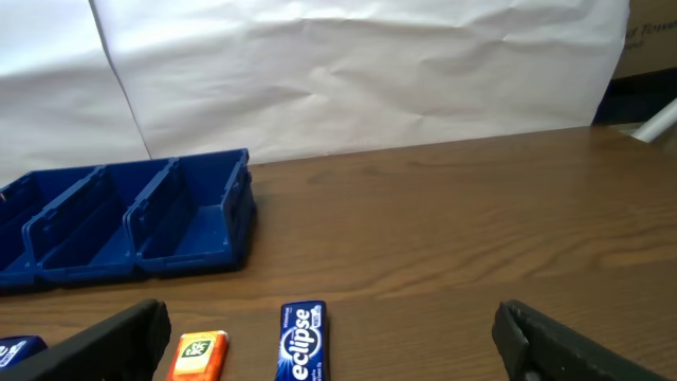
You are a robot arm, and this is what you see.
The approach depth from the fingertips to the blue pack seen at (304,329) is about 11.5 centimetres.
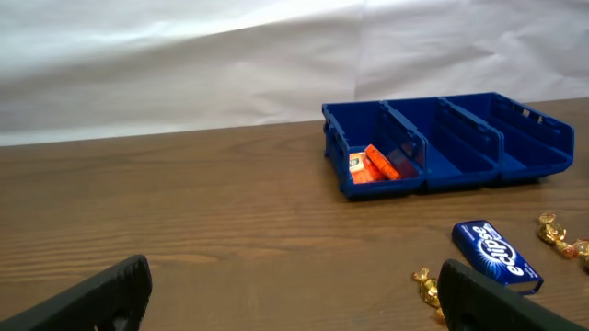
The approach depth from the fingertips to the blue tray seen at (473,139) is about 33.0 centimetres.
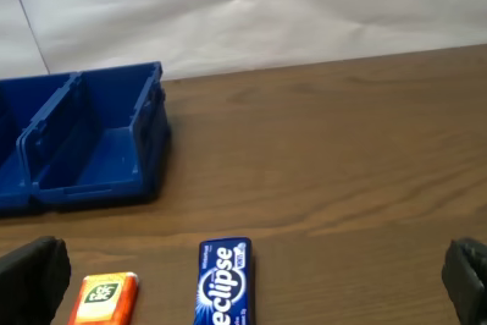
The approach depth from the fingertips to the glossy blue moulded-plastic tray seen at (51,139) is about 24.3 centimetres.
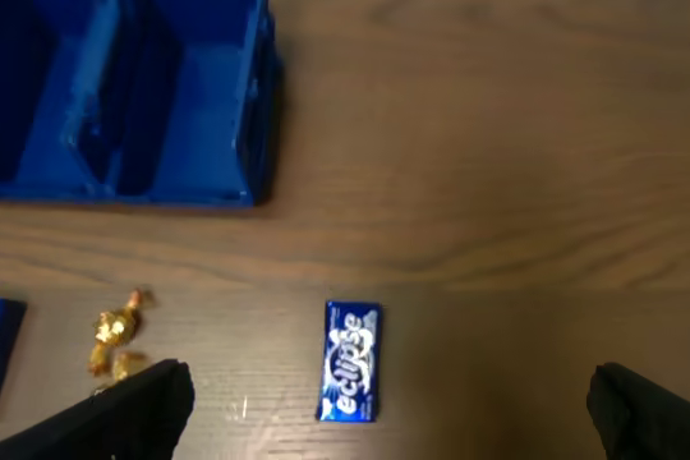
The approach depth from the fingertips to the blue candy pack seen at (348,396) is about 11.1 centimetres.
